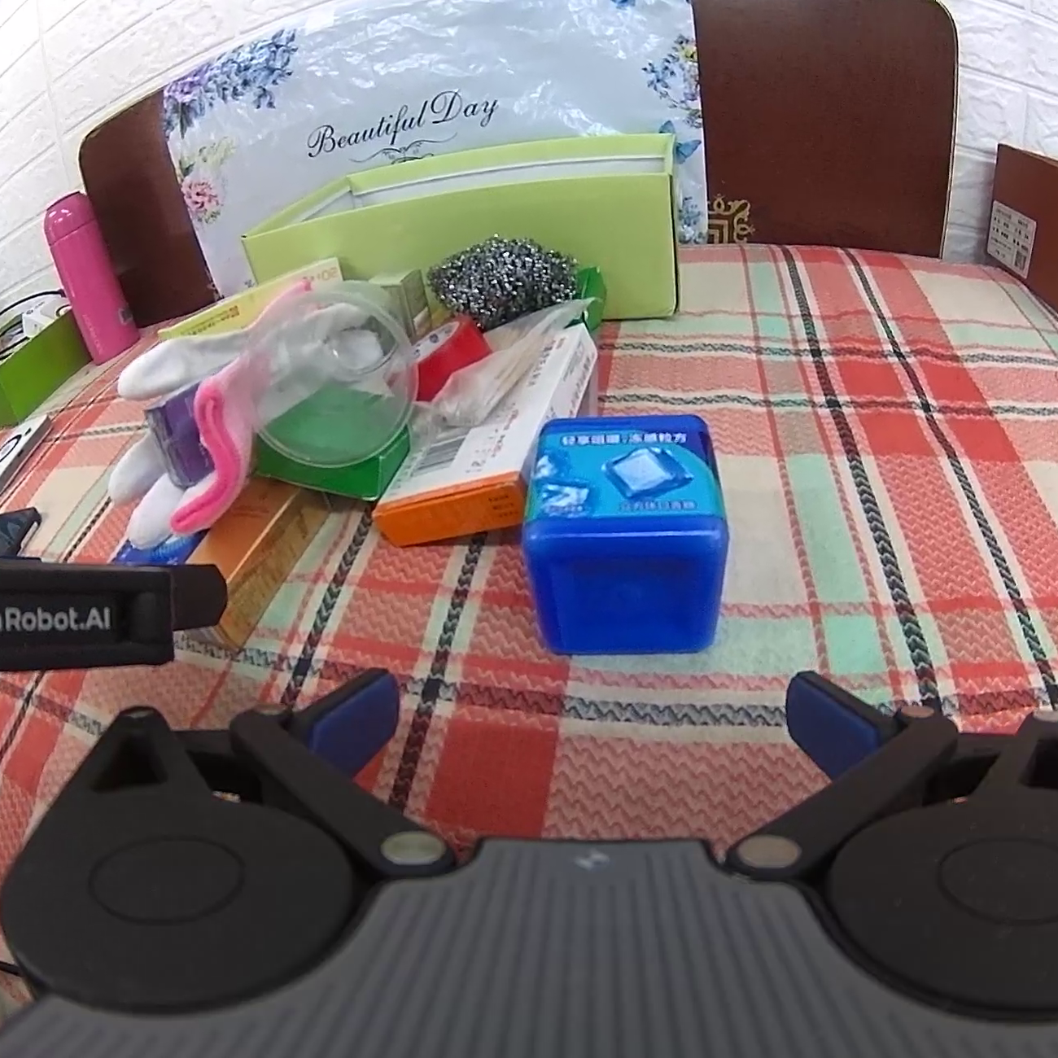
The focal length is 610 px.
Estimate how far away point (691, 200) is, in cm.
42.0
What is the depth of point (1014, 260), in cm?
36.2
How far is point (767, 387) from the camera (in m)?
0.28
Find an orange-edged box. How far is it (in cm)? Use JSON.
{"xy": [459, 497], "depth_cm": 20.1}
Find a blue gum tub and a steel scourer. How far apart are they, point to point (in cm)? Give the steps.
Blue gum tub: at (630, 538), depth ≈ 15.0 cm
Steel scourer: at (504, 273), depth ≈ 27.4 cm
Offset in the image plane ≈ 13.5 cm
Depth offset = 27.4 − 15.0 = 12.4 cm
Total distance = √(offset in the image plane² + depth offset²) = √(13.5² + 12.4²) = 18.3 cm
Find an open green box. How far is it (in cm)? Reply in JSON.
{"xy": [459, 212], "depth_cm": 29.7}
